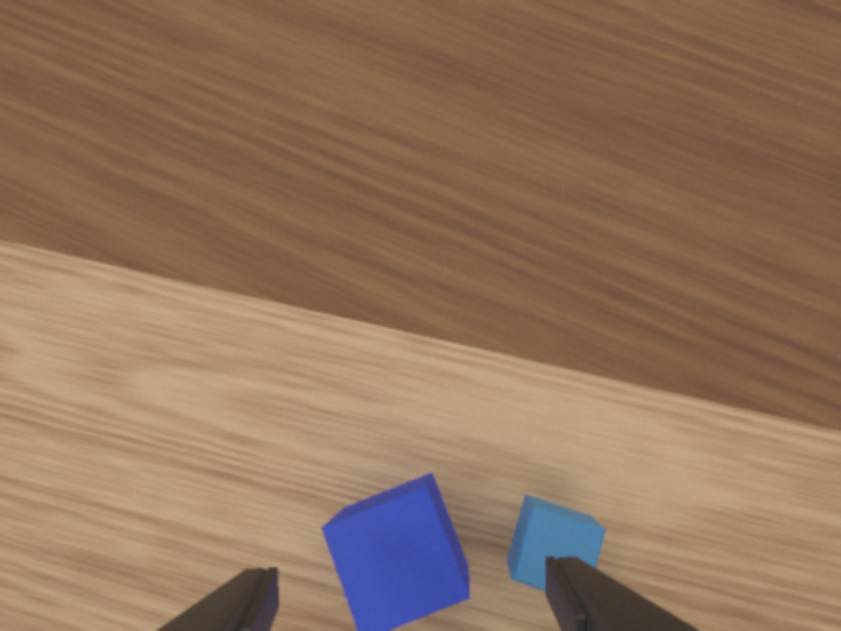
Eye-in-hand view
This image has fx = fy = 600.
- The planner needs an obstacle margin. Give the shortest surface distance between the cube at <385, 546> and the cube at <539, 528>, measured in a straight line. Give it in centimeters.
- 1.3 centimeters.
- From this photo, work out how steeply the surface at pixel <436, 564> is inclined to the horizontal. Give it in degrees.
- 0 deg.
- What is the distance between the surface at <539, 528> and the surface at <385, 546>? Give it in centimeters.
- 4.9 centimeters.
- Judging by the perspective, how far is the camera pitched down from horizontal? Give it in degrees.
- 81 deg.
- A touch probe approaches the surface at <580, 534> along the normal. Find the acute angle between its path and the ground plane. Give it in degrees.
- 89 deg.
